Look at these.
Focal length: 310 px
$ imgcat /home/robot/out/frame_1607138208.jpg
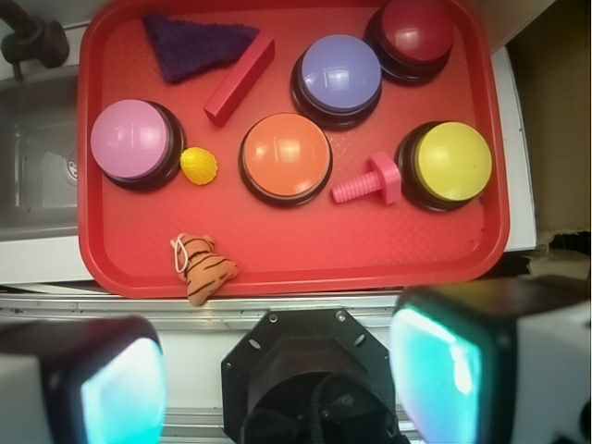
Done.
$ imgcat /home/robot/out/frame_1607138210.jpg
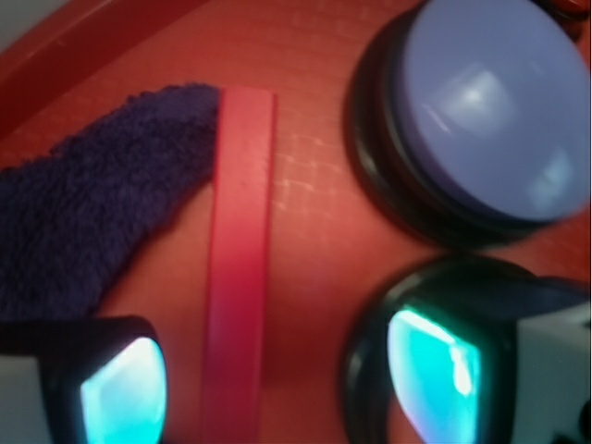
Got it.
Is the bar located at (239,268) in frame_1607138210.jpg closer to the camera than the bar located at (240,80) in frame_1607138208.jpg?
Yes.
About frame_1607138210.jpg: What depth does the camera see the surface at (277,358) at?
4.0 in.
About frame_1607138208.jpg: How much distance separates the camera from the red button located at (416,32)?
10.3 in.
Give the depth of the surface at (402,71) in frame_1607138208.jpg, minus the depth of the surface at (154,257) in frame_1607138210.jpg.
7.1 in.
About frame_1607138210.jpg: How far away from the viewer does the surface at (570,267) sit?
4.2 in.
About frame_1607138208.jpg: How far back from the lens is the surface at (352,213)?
11.6 in.
